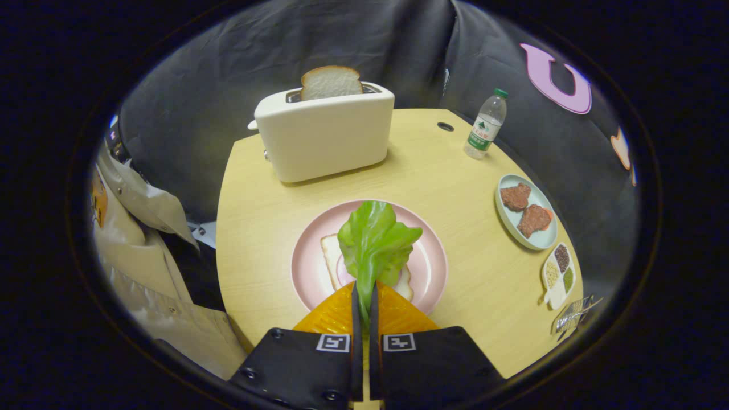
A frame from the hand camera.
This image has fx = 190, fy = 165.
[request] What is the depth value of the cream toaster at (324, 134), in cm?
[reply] 24 cm
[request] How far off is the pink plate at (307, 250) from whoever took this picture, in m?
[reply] 0.23 m
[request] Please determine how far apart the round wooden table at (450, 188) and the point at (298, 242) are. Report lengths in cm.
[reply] 29 cm
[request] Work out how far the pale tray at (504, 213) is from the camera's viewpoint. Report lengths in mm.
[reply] 276 mm
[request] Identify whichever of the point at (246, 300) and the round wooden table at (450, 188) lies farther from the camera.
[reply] the round wooden table at (450, 188)
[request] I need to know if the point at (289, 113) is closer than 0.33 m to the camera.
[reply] yes
